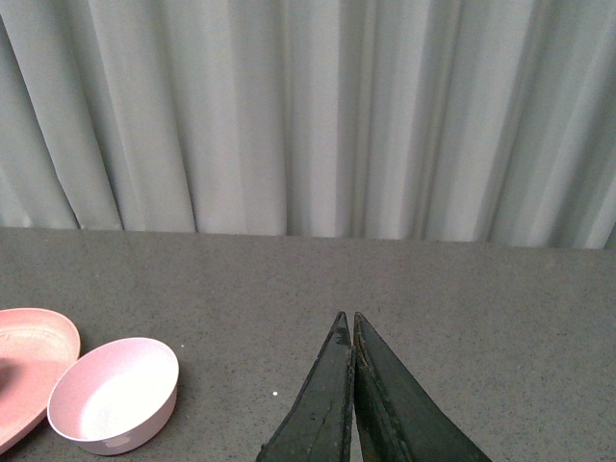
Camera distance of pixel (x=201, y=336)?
50.2 centimeters
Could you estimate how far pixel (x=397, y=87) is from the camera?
60.2 centimeters
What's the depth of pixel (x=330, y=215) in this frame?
71.0 centimeters
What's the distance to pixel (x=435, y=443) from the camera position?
6.0 centimeters
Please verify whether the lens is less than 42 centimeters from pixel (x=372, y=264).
no
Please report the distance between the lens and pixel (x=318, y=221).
72.8 centimeters
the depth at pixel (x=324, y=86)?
59.4 centimeters
